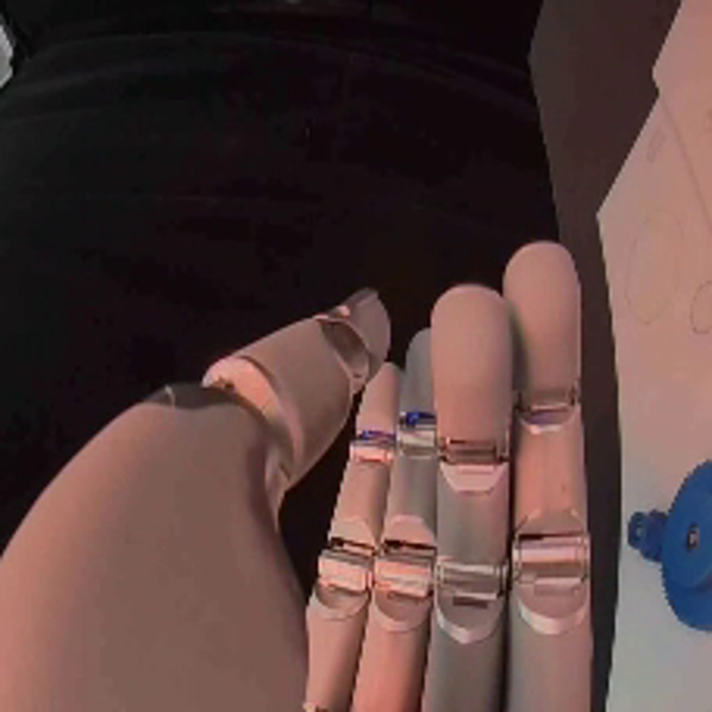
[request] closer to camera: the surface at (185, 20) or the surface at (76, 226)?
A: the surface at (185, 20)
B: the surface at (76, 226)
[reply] B
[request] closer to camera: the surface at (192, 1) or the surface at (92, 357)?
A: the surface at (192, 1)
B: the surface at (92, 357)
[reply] B
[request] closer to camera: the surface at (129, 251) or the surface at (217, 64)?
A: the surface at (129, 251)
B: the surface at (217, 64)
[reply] A
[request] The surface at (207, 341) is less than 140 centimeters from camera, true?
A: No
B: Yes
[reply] B
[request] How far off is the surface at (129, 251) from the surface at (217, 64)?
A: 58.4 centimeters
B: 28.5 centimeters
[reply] A
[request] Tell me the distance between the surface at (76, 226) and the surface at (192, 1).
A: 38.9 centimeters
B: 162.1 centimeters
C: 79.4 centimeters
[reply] C
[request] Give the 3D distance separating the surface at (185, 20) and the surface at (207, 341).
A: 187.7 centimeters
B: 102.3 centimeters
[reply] B
